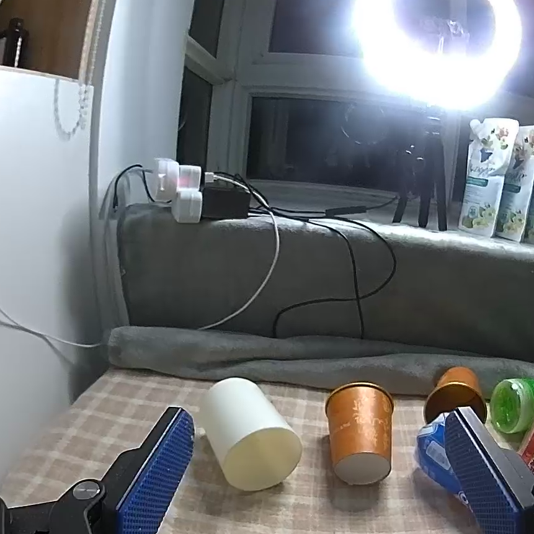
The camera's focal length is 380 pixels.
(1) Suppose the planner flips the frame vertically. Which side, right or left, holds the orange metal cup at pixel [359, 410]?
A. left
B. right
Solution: B.
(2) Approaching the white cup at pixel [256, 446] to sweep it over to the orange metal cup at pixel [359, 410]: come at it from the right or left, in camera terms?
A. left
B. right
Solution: A.
